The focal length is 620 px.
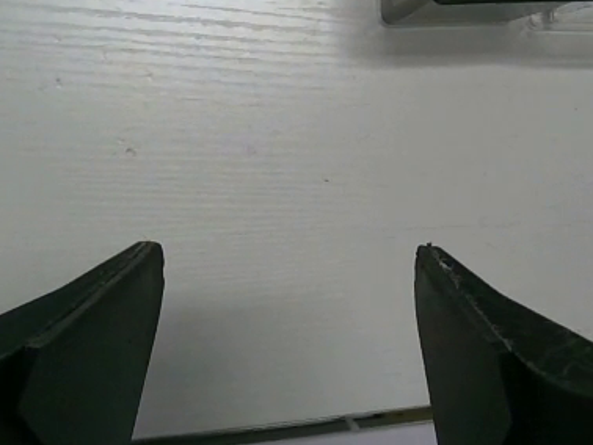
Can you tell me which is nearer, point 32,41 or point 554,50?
point 32,41

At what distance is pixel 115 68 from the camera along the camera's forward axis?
10.54 inches

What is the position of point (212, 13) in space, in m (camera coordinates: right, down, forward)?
(-0.038, -0.095, 0.274)

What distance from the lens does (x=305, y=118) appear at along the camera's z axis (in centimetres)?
29.0

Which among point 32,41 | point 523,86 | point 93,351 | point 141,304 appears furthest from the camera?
point 523,86

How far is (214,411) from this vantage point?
29.8 centimetres

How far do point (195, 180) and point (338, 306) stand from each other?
9.3 cm

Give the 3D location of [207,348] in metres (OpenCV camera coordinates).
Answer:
(-0.041, 0.059, 0.293)

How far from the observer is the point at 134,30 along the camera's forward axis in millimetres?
267

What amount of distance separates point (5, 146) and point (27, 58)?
0.126 feet

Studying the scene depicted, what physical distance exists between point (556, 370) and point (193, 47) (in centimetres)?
23.5

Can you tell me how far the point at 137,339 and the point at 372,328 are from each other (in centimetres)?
19.6

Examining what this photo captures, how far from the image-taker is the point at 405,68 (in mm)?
298

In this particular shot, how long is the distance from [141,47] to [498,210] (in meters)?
0.194

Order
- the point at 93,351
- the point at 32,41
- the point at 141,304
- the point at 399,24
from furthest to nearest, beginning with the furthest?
1. the point at 399,24
2. the point at 32,41
3. the point at 141,304
4. the point at 93,351

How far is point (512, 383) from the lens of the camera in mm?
78

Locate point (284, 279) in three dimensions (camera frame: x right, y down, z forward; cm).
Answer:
(-0.5, 2.7, 29.8)

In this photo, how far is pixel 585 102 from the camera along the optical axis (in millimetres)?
324

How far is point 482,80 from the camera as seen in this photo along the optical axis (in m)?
0.309

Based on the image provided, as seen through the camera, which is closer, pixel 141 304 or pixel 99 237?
pixel 141 304

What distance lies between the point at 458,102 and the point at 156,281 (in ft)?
0.694

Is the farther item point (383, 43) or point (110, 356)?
point (383, 43)

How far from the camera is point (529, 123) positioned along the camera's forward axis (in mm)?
318
